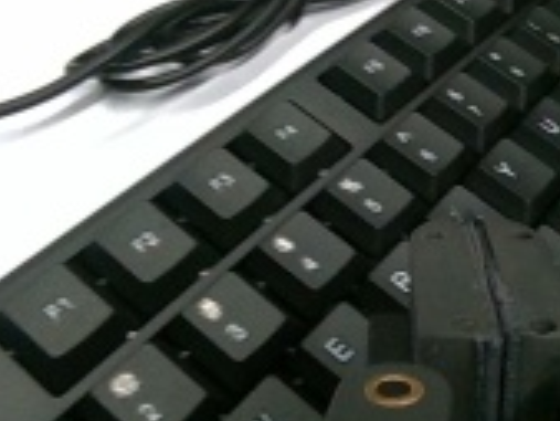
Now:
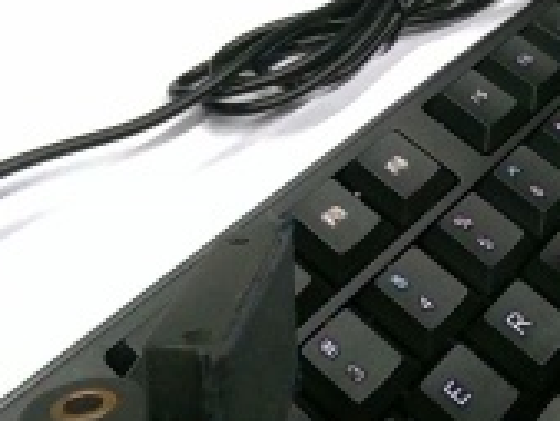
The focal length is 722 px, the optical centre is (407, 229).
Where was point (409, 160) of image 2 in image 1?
[299, 128]
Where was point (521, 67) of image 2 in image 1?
[416, 38]
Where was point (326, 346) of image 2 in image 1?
[208, 307]
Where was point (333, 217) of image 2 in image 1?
[220, 184]
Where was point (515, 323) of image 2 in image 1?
[400, 281]
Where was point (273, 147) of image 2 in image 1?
[173, 122]
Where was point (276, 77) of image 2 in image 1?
[170, 54]
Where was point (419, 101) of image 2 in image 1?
[313, 72]
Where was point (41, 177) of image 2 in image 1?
out of view
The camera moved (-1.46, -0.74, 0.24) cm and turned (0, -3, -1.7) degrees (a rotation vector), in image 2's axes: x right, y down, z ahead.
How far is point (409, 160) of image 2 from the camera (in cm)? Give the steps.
Same point in image 1: (299, 128)
Lens distortion: small
Corrected for the turn = (299, 128) rotated by (0, 3, 1.7) degrees = (340, 126)
Parallax in x = 340 − 409 = -69 px
Pixels from centre = 340 − 407 = -67 px
Depth = (focal length × move right − pixels from centre × move ahead) ÷ parallax = (722 × (-1.46) − (-67) × 0.24) ÷ (-69) = (-1054.12 − (-16.08)) ÷ (-69) = -1038.04 ÷ (-69) = 15.0 cm
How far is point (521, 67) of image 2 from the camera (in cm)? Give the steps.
Same point in image 1: (416, 38)
Lens distortion: small
Corrected for the turn = (416, 38) rotated by (0, 3, 1.7) degrees = (460, 38)
Parallax in x = 460 − 521 = -61 px
Pixels from centre = 460 − 407 = 53 px
Depth = (focal length × move right − pixels from centre × move ahead) ÷ parallax = (722 × (-1.46) − 53 × 0.24) ÷ (-61) = (-1054.12 − 12.72) ÷ (-61) = -1066.84 ÷ (-61) = 17.5 cm
